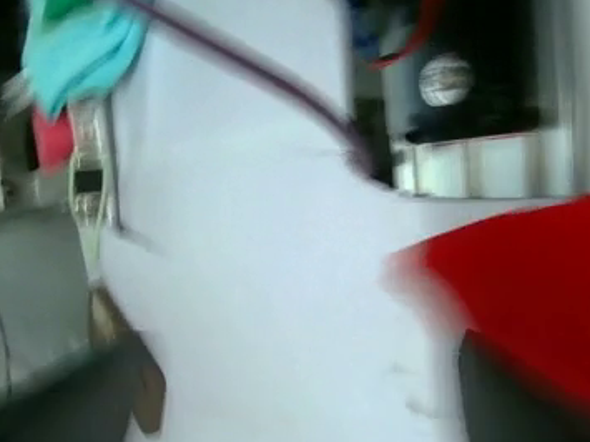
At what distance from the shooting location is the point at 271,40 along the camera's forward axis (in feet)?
1.189

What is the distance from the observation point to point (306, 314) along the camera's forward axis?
1.215 ft

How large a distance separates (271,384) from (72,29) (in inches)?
14.21

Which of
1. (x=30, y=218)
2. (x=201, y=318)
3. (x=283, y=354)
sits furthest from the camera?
(x=30, y=218)

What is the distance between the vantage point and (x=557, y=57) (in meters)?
0.218

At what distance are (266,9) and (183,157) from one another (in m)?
0.159

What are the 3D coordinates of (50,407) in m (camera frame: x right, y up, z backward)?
(-0.040, -0.031, -0.107)

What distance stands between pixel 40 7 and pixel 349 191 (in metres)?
0.418

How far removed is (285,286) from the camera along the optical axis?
1.270ft

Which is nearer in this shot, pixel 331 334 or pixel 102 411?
pixel 102 411

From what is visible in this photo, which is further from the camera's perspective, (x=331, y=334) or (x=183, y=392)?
(x=183, y=392)

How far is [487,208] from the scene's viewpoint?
0.247m

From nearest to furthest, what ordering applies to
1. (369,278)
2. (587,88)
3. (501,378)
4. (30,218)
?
(501,378) < (587,88) < (369,278) < (30,218)

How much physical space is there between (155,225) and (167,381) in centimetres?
14.6

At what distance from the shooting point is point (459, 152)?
0.259m

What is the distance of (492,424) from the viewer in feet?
0.421

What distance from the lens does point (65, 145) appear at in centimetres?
66.2

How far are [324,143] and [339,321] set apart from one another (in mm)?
93

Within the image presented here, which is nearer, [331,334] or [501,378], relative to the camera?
[501,378]

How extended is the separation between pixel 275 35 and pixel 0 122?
0.581m

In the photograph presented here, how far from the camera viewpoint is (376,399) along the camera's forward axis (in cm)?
32.1

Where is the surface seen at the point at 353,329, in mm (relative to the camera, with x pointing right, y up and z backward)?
(30, -56, -333)

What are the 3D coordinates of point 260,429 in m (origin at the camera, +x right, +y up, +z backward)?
(-0.024, -0.144, -0.442)
